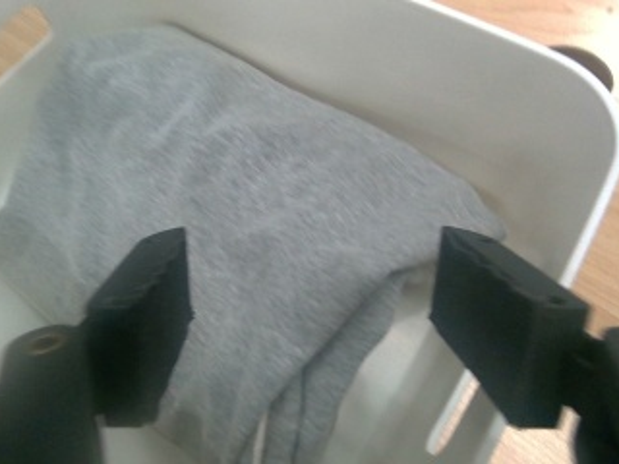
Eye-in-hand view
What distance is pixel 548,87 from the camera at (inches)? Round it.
Around 6 inches.
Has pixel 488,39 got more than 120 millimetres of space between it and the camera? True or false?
True.
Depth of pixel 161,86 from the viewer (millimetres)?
Around 203 millimetres.
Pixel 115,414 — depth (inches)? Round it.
Around 3 inches.
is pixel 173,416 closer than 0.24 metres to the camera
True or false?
True.
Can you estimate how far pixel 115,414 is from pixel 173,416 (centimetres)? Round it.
Around 10 centimetres.
